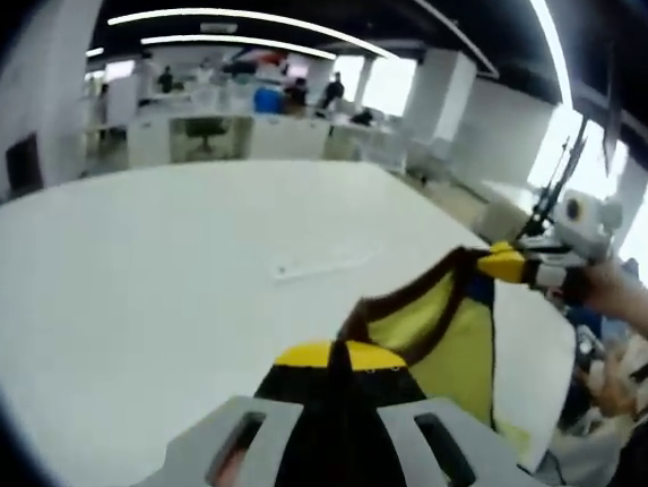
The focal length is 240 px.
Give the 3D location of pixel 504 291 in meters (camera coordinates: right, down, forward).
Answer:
(0.487, 0.133, 0.507)

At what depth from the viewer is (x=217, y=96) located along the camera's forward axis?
163.4cm

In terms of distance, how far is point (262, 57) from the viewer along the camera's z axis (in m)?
5.529

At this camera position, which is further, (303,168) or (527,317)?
(303,168)

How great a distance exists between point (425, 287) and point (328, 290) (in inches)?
10.12

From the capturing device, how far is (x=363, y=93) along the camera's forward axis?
5930mm

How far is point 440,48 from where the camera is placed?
9.939ft

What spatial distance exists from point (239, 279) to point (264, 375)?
0.565ft

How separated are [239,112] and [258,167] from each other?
1.456m

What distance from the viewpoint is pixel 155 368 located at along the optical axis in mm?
219

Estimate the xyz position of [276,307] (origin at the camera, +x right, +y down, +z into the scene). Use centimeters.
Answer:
(-7.3, 9.8, 35.6)

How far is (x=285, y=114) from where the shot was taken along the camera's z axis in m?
2.032

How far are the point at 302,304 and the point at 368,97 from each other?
23.191ft

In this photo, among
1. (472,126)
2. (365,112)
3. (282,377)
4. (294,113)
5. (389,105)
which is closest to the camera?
(282,377)

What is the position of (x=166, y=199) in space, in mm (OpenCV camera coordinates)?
(-408, -110, 520)

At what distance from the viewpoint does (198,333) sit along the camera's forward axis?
0.284 metres

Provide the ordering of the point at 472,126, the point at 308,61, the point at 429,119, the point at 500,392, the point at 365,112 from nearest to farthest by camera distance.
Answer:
the point at 500,392
the point at 365,112
the point at 429,119
the point at 472,126
the point at 308,61

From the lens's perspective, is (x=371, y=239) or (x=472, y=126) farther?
(x=472, y=126)

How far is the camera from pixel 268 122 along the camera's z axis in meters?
1.925

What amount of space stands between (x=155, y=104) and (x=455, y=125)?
473.5 centimetres

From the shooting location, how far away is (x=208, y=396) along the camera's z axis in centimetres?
21.8

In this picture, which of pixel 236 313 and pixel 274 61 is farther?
pixel 274 61

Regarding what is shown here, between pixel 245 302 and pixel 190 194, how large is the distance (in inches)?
15.22
